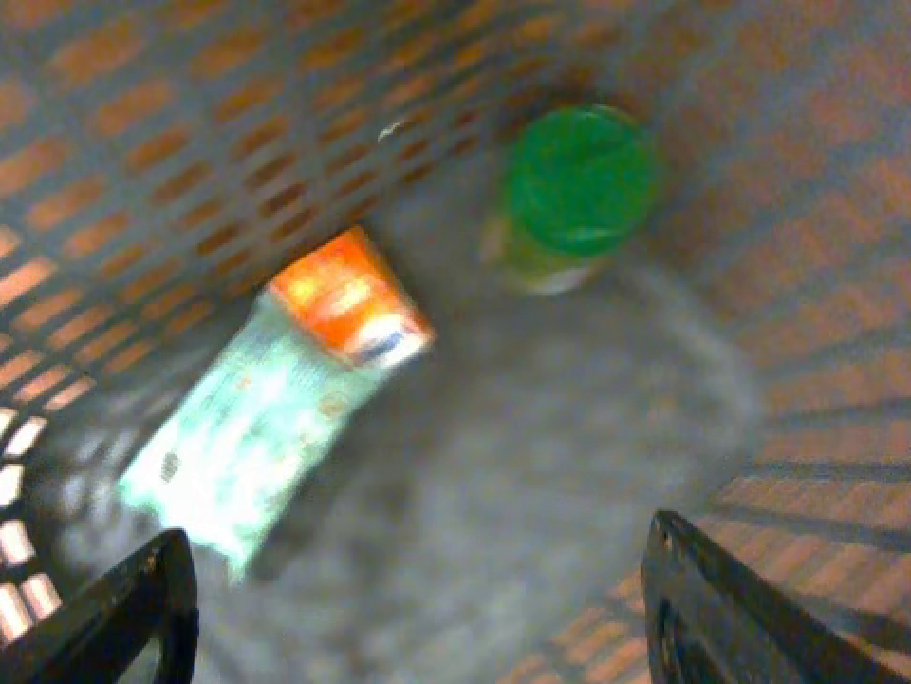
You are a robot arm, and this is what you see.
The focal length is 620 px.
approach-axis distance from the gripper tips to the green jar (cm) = 20
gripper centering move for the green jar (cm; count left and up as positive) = -8, +1
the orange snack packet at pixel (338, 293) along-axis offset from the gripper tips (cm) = 23
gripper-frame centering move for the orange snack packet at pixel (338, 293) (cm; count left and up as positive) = +3, -5
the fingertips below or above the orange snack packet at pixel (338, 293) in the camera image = below
